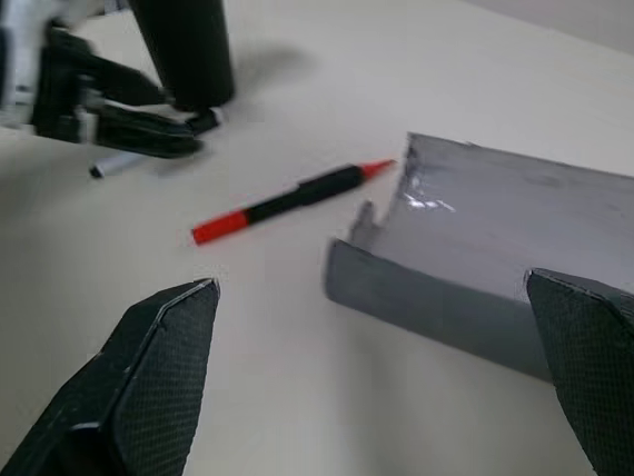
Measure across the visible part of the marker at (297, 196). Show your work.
Real size ≈ 13.9 cm
Opposite edges: (192, 235), (394, 161)
Size in the image = √((394 − 192)² + (235 − 161)²) = 215 px
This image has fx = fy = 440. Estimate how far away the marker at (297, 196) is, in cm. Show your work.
Depth = focal length × real size ÷ size in the image = 440 × 13.9 ÷ 215 = 28.4 cm
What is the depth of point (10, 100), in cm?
23.1
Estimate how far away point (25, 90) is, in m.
0.23
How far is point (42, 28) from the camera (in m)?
0.23
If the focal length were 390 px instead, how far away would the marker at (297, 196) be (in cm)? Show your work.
Depth = focal length × real size ÷ size in the image = 390 × 13.9 ÷ 215 = 25.2 cm
